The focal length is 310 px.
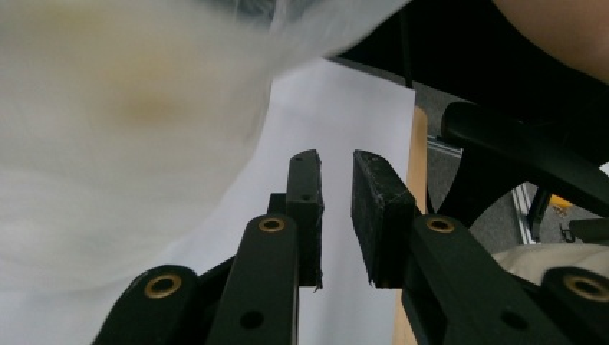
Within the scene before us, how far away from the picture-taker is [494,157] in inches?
16.69

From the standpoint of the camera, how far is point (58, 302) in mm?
250

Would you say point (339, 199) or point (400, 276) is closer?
point (400, 276)

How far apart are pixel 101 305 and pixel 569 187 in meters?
0.555

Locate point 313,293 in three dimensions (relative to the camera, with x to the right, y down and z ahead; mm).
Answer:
(9, 115, 296)

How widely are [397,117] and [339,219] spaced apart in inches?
7.83

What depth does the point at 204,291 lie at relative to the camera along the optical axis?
0.062 metres

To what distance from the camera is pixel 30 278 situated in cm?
25.4

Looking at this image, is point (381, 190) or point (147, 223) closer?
point (381, 190)

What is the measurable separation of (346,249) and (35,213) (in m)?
0.293

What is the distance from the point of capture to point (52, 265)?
26.3cm

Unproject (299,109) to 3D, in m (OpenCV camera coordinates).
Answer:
(-0.007, -0.086, 0.426)

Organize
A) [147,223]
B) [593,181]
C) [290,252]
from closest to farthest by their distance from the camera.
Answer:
[290,252], [147,223], [593,181]

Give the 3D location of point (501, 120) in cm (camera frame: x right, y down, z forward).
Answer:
(29.1, -7.8, 45.6)

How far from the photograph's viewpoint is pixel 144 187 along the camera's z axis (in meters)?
0.313

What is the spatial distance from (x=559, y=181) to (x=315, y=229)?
18.85 inches

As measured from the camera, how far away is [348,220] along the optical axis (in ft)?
1.142

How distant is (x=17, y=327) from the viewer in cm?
23.6

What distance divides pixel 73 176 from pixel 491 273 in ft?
1.142

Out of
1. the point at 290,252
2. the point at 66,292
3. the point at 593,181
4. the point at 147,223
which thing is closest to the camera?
the point at 290,252

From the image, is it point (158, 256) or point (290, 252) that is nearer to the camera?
point (290, 252)

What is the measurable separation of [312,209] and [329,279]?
0.810 feet

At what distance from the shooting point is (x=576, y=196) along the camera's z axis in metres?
0.418
